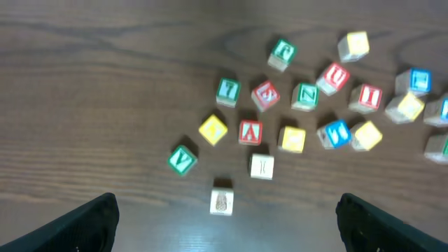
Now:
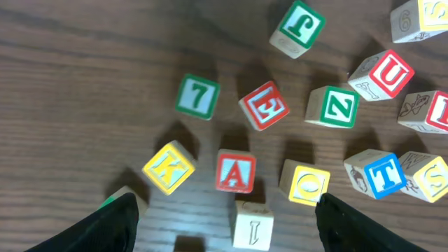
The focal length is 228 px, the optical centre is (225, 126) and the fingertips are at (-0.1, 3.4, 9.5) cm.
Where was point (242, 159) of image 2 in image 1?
[254, 123]
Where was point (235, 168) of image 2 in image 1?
[250, 128]
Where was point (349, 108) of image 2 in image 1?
[314, 94]
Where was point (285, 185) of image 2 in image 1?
[281, 141]
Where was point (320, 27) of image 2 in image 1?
[294, 52]
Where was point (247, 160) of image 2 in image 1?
[257, 123]
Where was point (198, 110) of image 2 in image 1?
[229, 97]
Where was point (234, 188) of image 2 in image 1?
[250, 142]
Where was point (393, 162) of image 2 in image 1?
[342, 125]
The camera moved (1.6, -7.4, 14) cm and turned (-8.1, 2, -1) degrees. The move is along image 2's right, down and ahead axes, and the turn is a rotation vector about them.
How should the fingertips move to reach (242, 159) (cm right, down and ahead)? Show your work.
Same point in image 1: (254, 123)
Lens distortion: small
Without the rotation = (254, 123) rotated by (8.1, -2, 1) degrees = (247, 91)
Disparity in y = 91 - 159 = -68 px
Pixels from centre = 91 - 126 = -35 px
Depth = (focal length * move down - pixels from centre * move ahead) / disparity = (228 * (-7.4) - (-35) * 14) / (-68) = (-1687.2 - (-490)) / (-68) = -1197.2 / (-68) = 17.6 cm
Right of the camera = (x - centre x) * depth / focal length = (242 - 225) * 17.6 / 228 = 1.3 cm
Down from the camera = (y - centre y) * depth / focal length = (159 - 126) * 17.6 / 228 = 2.5 cm
Offset = (right, down, depth) - fingertips = (1.3, 2.5, 17.6) - (-0.1, 3.4, 9.5) = (1.4, -0.9, 8.1) cm
Between the fingers? no
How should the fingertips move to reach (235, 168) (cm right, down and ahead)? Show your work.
Same point in image 1: (250, 128)
Lens distortion: small
Without the rotation = (250, 128) rotated by (8.1, -2, 1) degrees = (242, 96)
Disparity in y = 96 - 168 = -72 px
Pixels from centre = 96 - 126 = -30 px
Depth = (focal length * move down - pixels from centre * move ahead) / disparity = (228 * (-7.4) - (-30) * 14) / (-72) = (-1687.2 - (-420)) / (-72) = -1267.2 / (-72) = 17.6 cm
Right of the camera = (x - centre x) * depth / focal length = (235 - 225) * 17.6 / 228 = 0.8 cm
Down from the camera = (y - centre y) * depth / focal length = (168 - 126) * 17.6 / 228 = 3.2 cm
Offset = (right, down, depth) - fingertips = (0.8, 3.2, 17.6) - (-0.1, 3.4, 9.5) = (0.9, -0.2, 8.1) cm
Between the fingers? no
